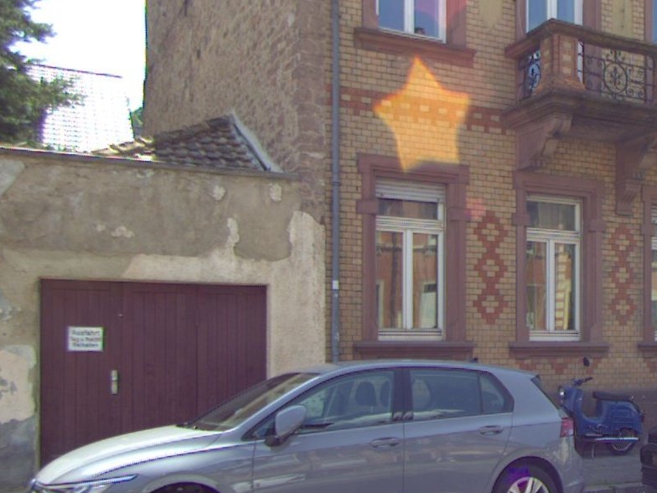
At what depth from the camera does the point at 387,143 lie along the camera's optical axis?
10.4 metres

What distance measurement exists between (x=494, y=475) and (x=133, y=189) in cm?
516

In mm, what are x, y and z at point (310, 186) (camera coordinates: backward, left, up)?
(-10118, 176, 671)

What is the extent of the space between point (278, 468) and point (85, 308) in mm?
4427

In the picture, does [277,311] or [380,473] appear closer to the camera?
[380,473]

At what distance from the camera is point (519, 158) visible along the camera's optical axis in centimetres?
1072

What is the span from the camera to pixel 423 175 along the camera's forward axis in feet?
34.8

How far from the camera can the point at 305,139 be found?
10130 mm

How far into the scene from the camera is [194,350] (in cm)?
970

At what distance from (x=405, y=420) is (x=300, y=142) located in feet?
15.6

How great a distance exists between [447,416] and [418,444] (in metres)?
0.35

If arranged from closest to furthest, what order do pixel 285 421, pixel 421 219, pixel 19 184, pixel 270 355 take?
1. pixel 285 421
2. pixel 19 184
3. pixel 270 355
4. pixel 421 219

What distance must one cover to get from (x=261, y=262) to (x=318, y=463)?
4331mm

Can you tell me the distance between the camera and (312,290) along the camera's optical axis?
9988 millimetres

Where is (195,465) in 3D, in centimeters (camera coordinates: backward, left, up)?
(-549, 84, -136)

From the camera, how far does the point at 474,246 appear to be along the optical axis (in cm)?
1071

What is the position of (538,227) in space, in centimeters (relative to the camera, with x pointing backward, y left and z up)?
(-1131, -292, 27)

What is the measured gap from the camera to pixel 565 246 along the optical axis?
11887 millimetres

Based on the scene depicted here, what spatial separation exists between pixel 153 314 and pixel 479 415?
4.56 m

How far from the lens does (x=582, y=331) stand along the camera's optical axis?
11129mm

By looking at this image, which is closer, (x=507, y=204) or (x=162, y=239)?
(x=162, y=239)

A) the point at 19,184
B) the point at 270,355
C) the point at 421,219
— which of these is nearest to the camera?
the point at 19,184

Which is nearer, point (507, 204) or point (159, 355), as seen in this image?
point (159, 355)
